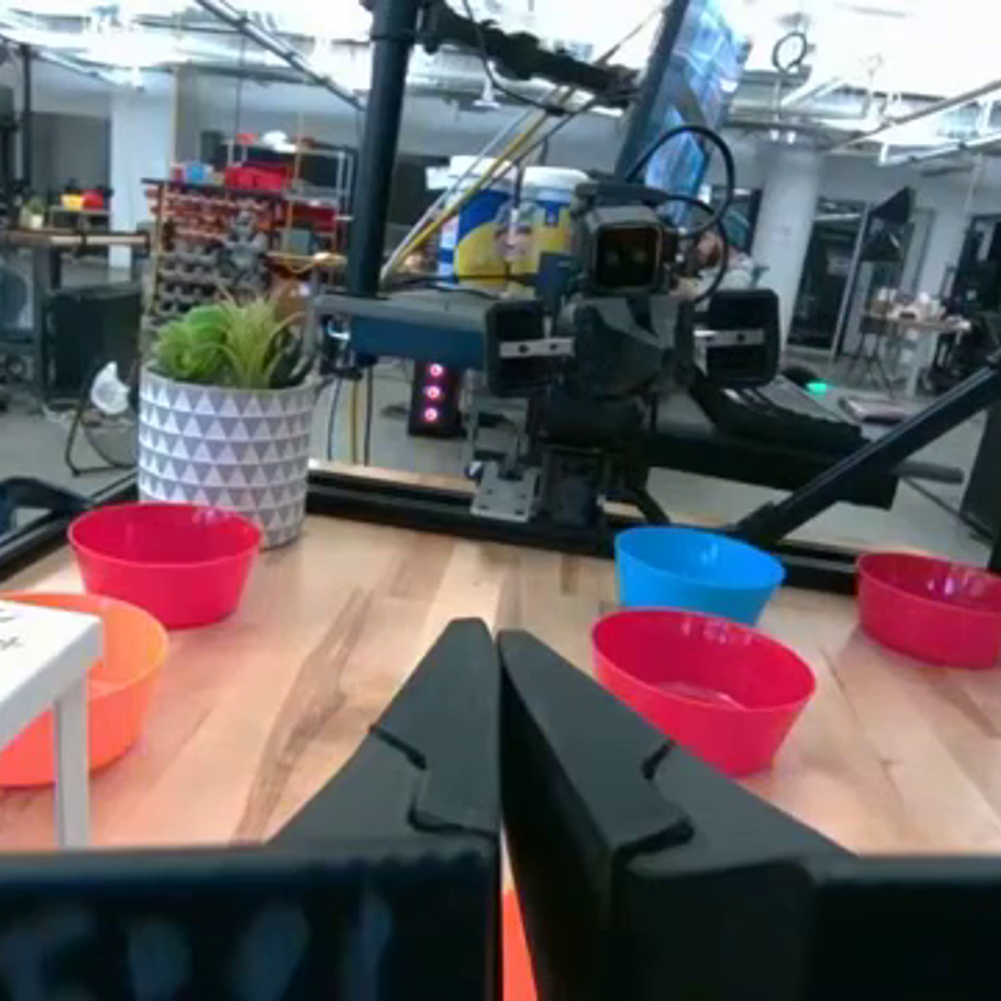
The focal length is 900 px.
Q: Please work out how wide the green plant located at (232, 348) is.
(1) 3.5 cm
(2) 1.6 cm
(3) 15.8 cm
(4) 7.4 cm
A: 4
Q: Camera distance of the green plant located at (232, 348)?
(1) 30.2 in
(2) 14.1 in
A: 1
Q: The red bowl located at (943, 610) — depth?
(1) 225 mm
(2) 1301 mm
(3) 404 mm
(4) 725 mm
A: 4
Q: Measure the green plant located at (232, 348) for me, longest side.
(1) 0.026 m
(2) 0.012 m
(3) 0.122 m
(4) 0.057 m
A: 3
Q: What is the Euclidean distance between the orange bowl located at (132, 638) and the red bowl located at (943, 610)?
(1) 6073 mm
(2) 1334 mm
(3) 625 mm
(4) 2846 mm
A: 3
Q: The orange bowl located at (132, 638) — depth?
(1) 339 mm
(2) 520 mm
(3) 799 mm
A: 2
